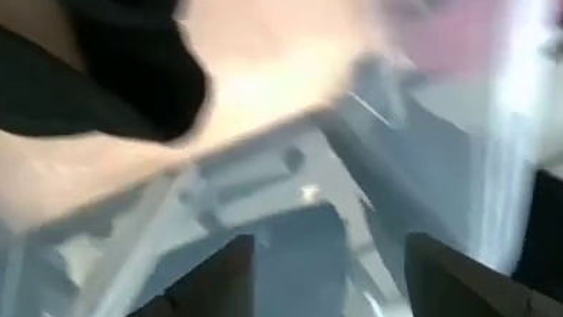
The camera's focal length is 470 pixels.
you're the gripper. is the black cloth at (109,35) less than 30 cm from your fingertips? True or false?
true
